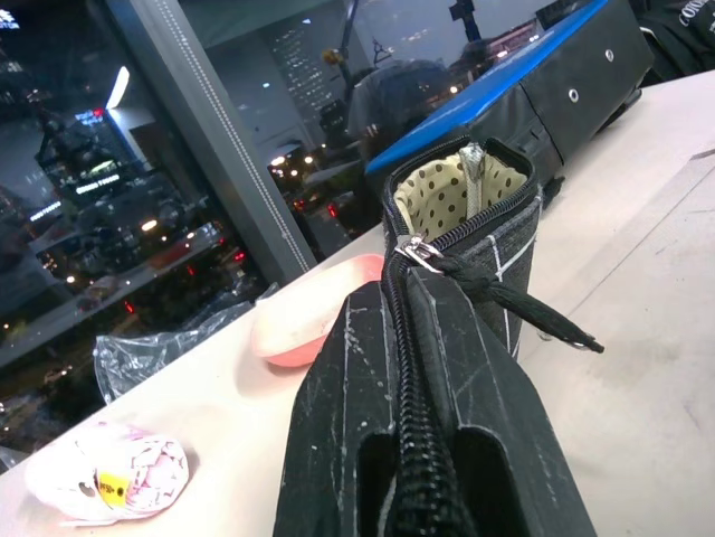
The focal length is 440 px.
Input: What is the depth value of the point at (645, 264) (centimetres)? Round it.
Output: Roughly 29 centimetres.
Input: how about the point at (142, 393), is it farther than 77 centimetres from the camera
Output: No.
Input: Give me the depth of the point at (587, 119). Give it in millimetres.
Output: Roughly 453 millimetres.
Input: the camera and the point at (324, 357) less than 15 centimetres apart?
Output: Yes.
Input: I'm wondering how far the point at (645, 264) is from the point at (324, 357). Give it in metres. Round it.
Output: Roughly 0.30 metres.
